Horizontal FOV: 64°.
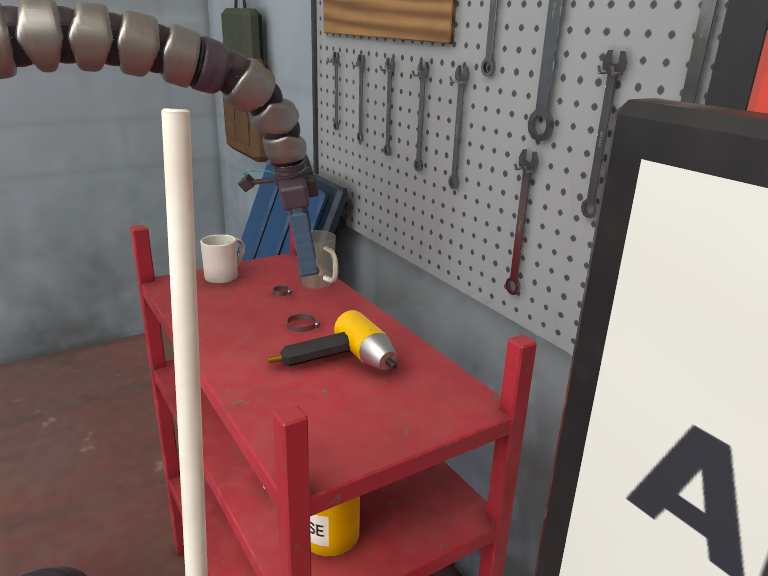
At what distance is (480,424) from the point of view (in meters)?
0.97

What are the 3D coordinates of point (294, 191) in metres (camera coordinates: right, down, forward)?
(-0.168, -0.181, 1.163)

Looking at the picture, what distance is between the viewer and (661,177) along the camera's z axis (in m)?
0.34

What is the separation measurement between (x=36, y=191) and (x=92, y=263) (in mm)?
379

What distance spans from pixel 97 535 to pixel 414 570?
1.25 m

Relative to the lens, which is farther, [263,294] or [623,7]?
[263,294]

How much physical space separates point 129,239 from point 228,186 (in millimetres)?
499

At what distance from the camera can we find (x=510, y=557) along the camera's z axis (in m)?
1.52

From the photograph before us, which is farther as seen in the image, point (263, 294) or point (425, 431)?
point (263, 294)

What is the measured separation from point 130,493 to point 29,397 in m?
0.79

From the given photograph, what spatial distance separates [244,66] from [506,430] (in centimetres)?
75.3

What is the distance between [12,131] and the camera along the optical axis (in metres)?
2.40

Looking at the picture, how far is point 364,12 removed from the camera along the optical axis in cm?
154.9

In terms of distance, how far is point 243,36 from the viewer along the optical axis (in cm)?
212.9

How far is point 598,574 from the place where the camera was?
1.470 ft

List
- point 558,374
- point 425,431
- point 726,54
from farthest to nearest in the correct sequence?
point 558,374 → point 425,431 → point 726,54

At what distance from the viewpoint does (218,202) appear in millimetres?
2938

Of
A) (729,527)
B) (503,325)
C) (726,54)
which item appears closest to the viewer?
(729,527)

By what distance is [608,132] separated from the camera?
102.7 cm

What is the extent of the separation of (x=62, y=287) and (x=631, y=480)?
9.116ft

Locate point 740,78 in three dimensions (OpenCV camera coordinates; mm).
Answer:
(453, -266, 786)

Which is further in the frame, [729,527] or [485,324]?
[485,324]

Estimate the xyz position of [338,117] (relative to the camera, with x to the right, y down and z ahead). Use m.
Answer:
(-0.132, -0.494, 1.794)
